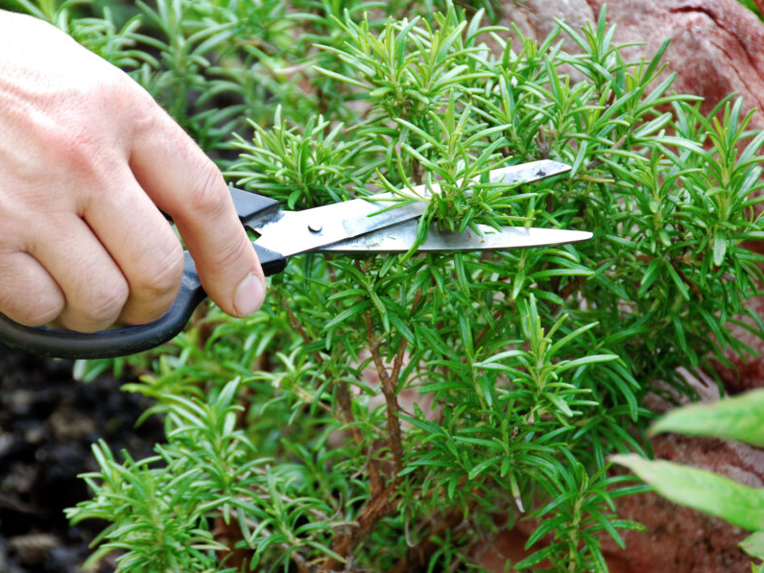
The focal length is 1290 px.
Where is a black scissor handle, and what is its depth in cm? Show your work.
Location: (116, 336)
Edge pixels: (2, 342), (284, 267)
Apparent size = √((284 − 2)² + (342 − 267)²) = 292 px
True size ≈ 9.2 cm
Distance from the camera = focal length × true size ÷ apparent size = 1290 × 9.2 ÷ 292 = 40.6 cm
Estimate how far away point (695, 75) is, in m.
0.48
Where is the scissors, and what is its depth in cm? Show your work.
Location: (290, 243)
Edge pixels: (0, 338), (568, 168)
Apparent size = √((568 − 0)² + (338 − 168)²) = 593 px
True size ≈ 18.6 cm
Distance from the camera = focal length × true size ÷ apparent size = 1290 × 18.6 ÷ 593 = 40.5 cm
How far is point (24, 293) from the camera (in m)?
0.39
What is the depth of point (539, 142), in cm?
41.7
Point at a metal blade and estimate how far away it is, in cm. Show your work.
Location: (371, 212)
Edge pixels: (256, 240), (567, 166)
Apparent size = √((567 − 256)² + (240 − 166)²) = 320 px
True size ≈ 9.9 cm
Distance from the camera = focal length × true size ÷ apparent size = 1290 × 9.9 ÷ 320 = 39.9 cm
